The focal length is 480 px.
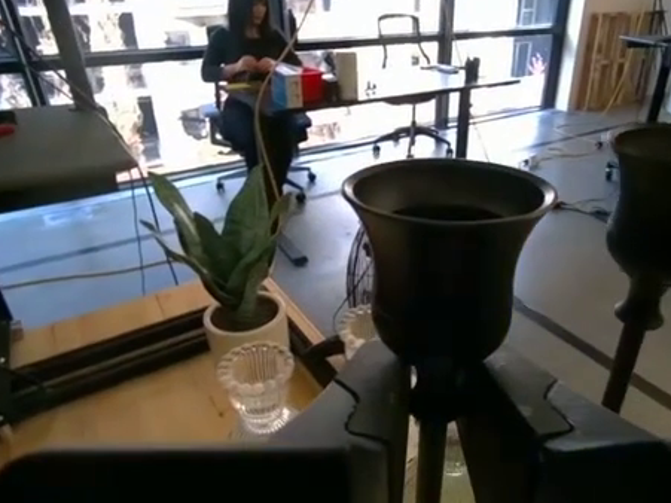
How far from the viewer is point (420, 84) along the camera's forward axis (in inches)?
105.86

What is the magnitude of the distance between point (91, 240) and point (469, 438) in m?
3.06

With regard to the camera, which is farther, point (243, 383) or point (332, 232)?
point (332, 232)

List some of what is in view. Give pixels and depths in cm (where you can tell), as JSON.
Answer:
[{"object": "small clear glass holder", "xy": [259, 381]}, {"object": "person", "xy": [250, 54], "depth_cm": 267.2}, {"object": "thin stem", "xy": [625, 365]}, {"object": "goblet-shaped cup", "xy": [447, 262], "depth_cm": 7.4}]

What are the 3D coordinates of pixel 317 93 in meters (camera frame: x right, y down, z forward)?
(-0.074, -0.712, 2.190)

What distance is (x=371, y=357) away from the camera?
8.2 cm

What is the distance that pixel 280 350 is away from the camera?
0.870 feet

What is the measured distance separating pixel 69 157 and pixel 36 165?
0.211 feet

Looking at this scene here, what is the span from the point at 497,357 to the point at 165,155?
12.390 ft

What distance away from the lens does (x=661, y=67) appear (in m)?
2.96

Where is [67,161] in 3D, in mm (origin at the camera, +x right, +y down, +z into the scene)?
(-481, -162, 924)

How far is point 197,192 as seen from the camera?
129.50 inches

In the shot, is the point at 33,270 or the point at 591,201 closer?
the point at 33,270

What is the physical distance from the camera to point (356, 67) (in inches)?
88.51

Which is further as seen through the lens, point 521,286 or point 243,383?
point 521,286

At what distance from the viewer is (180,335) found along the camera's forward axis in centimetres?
66.1

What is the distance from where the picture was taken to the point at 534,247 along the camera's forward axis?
2.58 metres

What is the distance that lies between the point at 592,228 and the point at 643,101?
11.603ft
